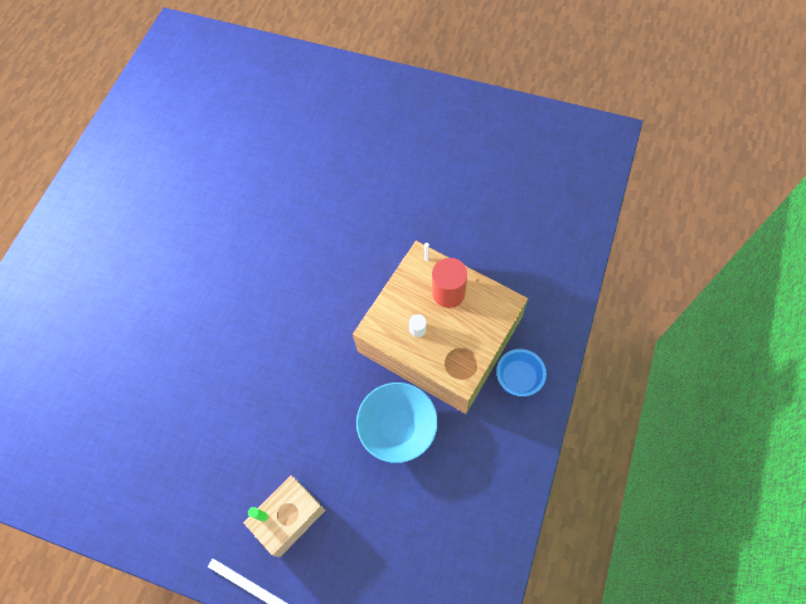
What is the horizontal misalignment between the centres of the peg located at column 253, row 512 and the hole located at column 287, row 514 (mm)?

32 millimeters.

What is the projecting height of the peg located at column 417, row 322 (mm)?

27 millimeters.

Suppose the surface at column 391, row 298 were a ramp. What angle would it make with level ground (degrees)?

0°.

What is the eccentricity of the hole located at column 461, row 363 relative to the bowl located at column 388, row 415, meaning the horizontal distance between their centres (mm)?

115 millimeters.

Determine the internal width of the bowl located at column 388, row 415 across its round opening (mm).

109 millimeters.

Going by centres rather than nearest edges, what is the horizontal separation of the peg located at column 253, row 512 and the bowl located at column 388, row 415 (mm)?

216 millimeters.

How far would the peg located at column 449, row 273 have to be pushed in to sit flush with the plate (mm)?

64 millimeters.

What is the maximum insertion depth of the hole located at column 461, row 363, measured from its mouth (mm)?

19 millimeters.

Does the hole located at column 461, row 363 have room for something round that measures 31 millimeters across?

Yes.

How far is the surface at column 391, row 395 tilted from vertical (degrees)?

43°.

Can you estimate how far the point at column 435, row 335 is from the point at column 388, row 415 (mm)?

139 millimeters.

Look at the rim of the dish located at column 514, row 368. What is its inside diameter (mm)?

62 millimeters.

